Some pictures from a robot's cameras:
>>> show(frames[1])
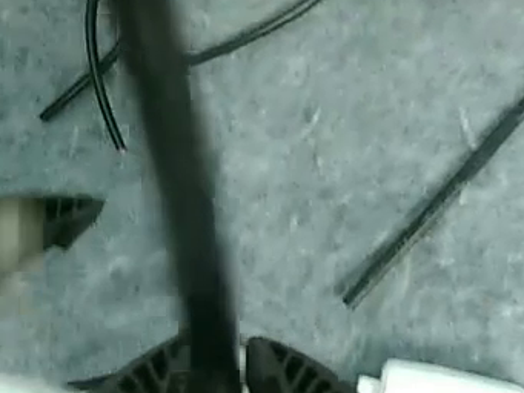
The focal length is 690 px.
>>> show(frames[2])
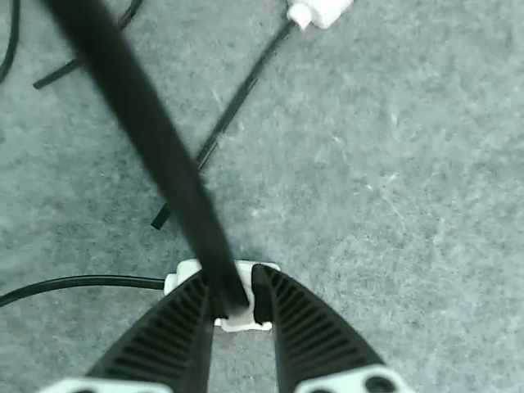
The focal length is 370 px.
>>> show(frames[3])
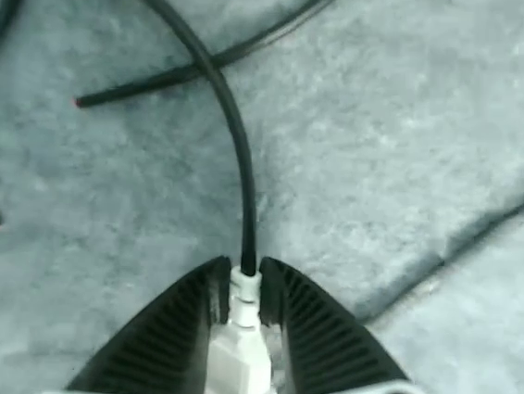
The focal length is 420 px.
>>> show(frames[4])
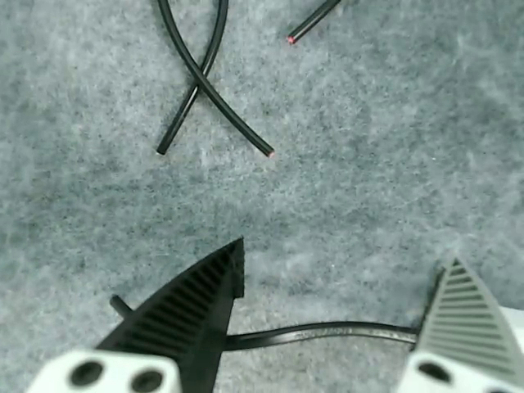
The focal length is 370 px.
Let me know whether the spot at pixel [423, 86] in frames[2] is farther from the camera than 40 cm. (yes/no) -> no
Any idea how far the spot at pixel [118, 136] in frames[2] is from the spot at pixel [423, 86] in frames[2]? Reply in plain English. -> 16.0 cm
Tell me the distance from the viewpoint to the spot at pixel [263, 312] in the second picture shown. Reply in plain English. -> Somewhere near 11.8 cm.
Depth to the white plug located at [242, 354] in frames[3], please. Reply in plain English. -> About 11.8 cm.
